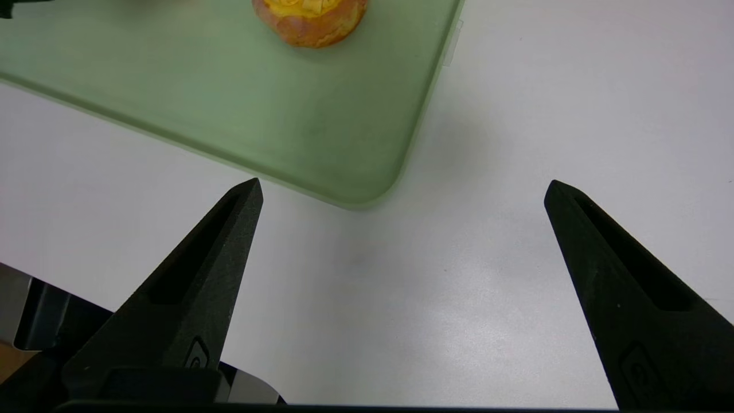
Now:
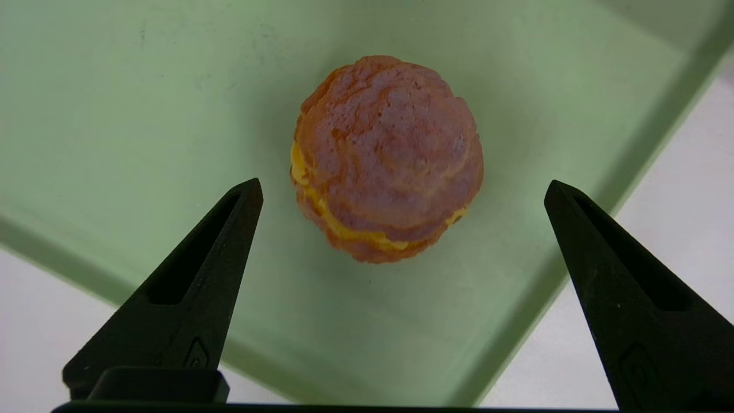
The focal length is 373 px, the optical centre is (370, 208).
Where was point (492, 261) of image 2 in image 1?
[401, 52]
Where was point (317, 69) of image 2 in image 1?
out of view
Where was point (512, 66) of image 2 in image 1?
out of view
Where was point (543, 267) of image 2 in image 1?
[438, 47]
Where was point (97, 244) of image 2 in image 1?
[138, 104]
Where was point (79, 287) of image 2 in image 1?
[127, 133]
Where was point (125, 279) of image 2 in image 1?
[157, 125]
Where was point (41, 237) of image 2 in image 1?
[102, 107]
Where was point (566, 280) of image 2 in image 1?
[455, 51]
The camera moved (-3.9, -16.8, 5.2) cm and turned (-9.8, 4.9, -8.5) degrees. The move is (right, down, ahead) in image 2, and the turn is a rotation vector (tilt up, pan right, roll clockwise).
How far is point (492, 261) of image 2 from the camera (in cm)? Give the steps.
In image 1: (401, 52)
Lens distortion: small
Without the rotation = (401, 52) rotated by (9.8, -4.9, 8.5) degrees = (400, -23)
Parallax in y = -23 - 261 = -284 px
Pixels from centre = -23 - 208 = -231 px
Depth = (focal length × move down - pixels from centre × move ahead) / parallax = (373 × (-16.8) - (-231) × 5.2) / (-284) = (-6266.4 - (-1201.2)) / (-284) = -5065.2 / (-284) = 17.8 cm
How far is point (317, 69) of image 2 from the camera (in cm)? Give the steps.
In image 1: out of view, so can't triangulate
Depth by eye ≈ 16.6 cm
